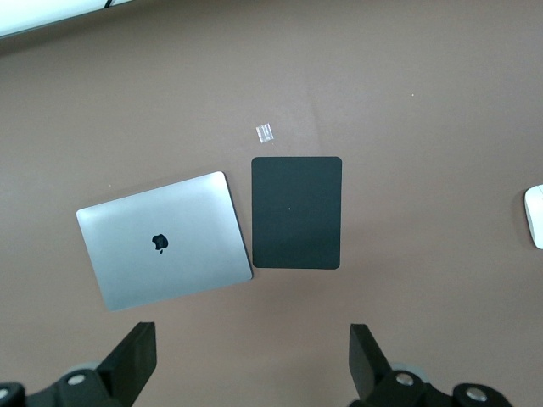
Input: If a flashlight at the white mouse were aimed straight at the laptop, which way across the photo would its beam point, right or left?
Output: left
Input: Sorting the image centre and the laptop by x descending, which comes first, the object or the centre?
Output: the centre
